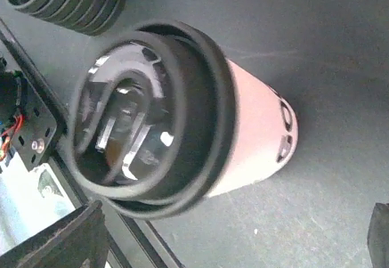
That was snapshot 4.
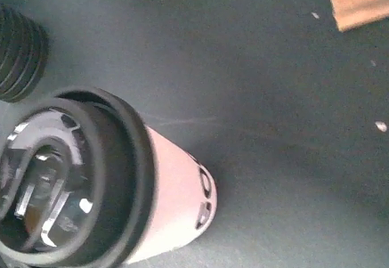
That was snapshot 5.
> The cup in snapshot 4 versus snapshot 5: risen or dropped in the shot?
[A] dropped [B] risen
B
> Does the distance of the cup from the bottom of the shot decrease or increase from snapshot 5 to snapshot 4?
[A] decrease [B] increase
B
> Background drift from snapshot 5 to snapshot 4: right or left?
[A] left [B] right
B
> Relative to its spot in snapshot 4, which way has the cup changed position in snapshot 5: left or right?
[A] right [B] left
B
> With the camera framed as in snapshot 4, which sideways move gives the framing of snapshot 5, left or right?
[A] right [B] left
A
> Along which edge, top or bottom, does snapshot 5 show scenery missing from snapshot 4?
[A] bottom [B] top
B
